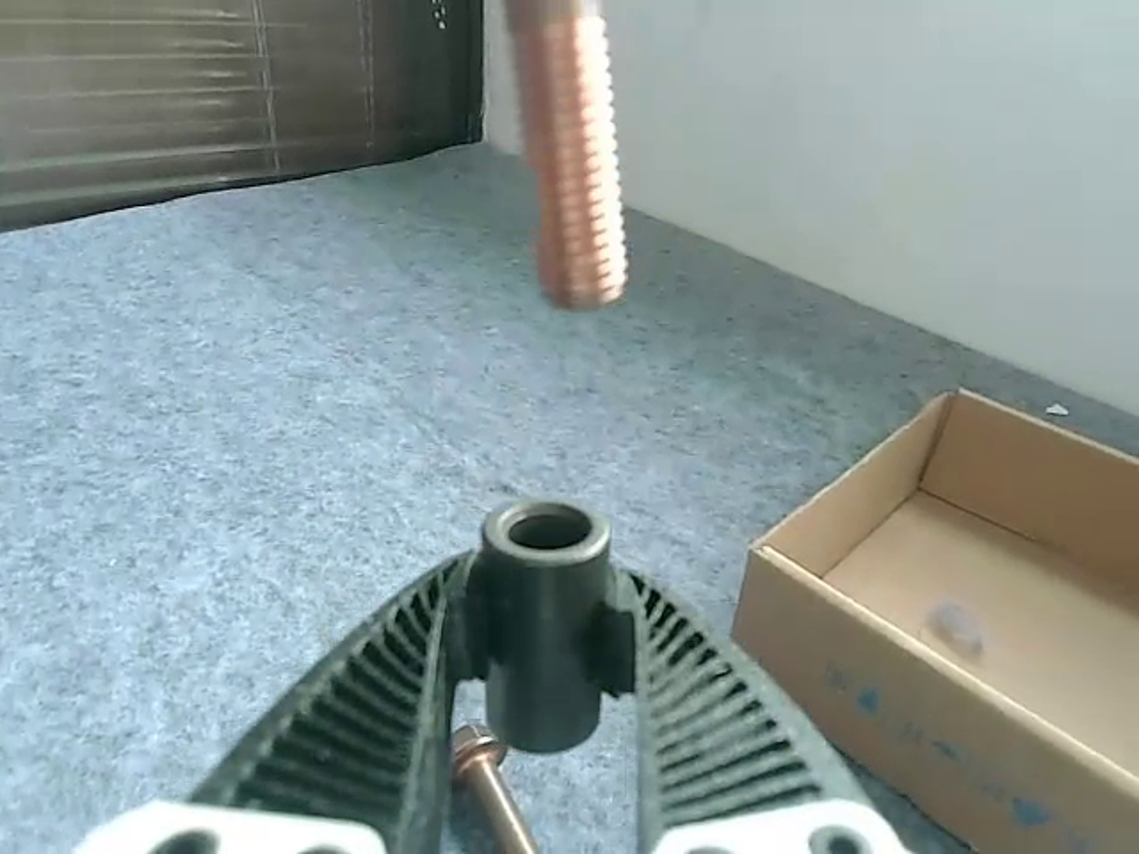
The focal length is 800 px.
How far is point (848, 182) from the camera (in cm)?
49.5
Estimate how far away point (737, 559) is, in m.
0.312
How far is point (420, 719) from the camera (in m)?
0.090
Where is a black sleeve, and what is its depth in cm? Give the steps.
Position in the image: (543, 614)
Edge pixels: (545, 502), (545, 753)
Apparent size = 753 − 502 = 251 px
Physical size ≈ 3.7 cm
Distance = focal length × physical size / apparent size = 800 × 3.7 / 251 = 11.8 cm
